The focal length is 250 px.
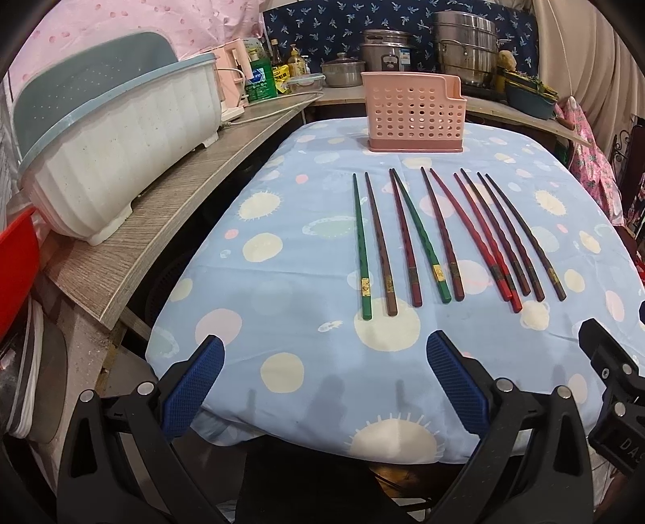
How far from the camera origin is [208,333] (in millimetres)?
209

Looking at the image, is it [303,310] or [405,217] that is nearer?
[303,310]

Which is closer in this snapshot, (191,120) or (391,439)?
(391,439)

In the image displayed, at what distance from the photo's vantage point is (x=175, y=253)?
0.581 meters

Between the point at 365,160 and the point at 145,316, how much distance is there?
57.9cm

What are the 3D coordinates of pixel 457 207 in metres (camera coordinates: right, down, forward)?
(0.167, -0.067, 0.271)

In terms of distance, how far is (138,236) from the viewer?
23.1 centimetres

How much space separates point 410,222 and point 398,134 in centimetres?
21.5

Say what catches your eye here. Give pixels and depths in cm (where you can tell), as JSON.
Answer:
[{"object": "grey wooden shelf", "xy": [169, 210], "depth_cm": 25.7}, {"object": "white dish rack", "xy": [117, 157]}, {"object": "tablecloth", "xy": [282, 258], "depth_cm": 26.1}]

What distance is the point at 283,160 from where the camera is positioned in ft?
1.427

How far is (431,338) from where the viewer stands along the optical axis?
10.5 centimetres

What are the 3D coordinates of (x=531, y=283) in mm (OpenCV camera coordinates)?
(211, 23, 186)

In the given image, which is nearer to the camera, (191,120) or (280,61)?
(191,120)

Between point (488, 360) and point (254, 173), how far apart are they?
483 mm

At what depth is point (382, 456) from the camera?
0.128 metres

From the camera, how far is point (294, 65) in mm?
882

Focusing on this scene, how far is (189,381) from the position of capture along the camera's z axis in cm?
7.4

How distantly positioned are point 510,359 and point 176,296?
0.336m
